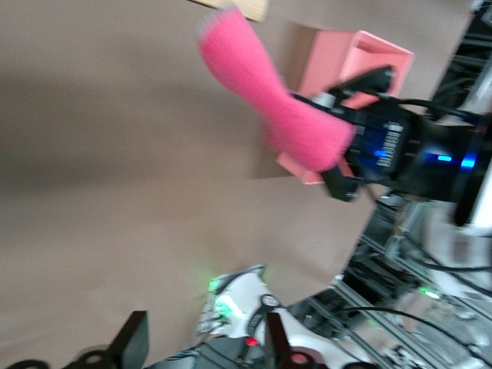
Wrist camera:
sideways offset of the cloth seen at (269, 101) from fingertips (millimeters): right by 40
end effector advance needed to reach the cloth seen at (269, 101) (millimeters): 74
